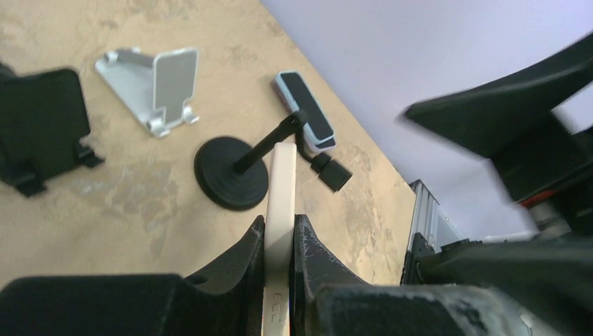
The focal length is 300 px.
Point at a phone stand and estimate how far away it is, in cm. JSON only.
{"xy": [155, 73], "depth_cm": 31.4}
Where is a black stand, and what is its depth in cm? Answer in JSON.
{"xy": [229, 166], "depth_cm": 40.8}
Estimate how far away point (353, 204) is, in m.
0.593
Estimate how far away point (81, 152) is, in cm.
28.5
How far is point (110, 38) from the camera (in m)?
0.390
